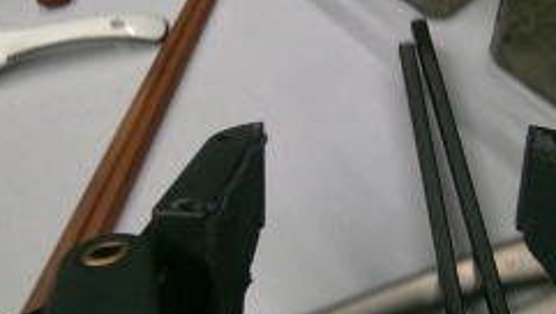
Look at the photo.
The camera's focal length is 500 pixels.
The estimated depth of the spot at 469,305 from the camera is 0.143 meters.
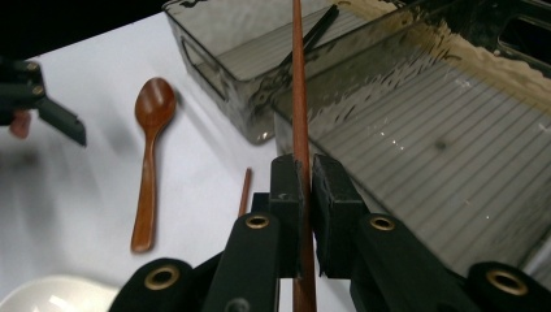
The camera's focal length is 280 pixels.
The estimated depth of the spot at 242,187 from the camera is 0.237 meters.
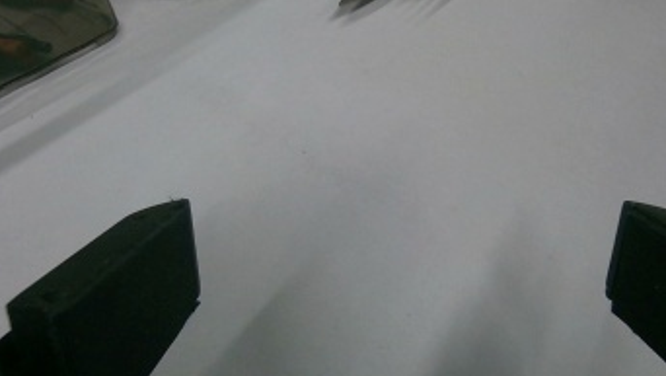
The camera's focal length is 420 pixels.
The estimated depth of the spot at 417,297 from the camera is 0.120 meters.
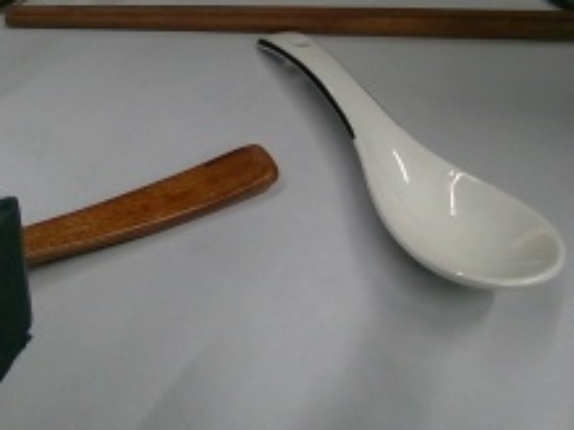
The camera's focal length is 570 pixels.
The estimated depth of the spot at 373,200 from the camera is 0.162 meters.
